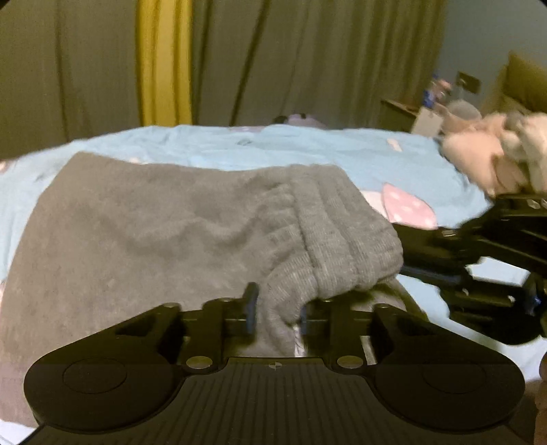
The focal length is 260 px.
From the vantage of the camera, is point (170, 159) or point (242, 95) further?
point (242, 95)

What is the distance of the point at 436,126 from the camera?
86.9cm

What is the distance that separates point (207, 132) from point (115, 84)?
0.772 m

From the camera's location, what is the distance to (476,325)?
12.4 centimetres

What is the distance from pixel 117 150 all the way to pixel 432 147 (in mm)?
713

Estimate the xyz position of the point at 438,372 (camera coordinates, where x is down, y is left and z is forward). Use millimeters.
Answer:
(38, -44, 48)

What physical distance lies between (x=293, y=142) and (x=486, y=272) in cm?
38.8

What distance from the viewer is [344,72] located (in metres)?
1.086

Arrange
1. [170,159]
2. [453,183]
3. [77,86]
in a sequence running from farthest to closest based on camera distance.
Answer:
[77,86], [453,183], [170,159]

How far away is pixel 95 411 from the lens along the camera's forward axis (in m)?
0.036

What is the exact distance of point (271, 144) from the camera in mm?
437

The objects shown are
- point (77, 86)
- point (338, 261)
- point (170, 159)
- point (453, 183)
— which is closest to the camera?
point (338, 261)

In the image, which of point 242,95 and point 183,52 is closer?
point 183,52

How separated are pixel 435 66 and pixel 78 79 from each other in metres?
1.904

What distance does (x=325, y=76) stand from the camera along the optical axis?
1092 mm

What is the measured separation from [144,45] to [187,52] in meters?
0.191

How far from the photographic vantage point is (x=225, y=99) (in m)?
1.060

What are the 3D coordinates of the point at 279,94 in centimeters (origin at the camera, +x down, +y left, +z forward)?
(-64.1, -4.7, 111.8)

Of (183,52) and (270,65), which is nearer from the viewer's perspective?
(183,52)

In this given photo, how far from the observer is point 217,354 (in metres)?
0.065

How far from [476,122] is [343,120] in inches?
35.86

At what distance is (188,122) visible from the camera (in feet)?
3.337

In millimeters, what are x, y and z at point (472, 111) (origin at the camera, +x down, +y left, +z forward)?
(-283, -494, 428)
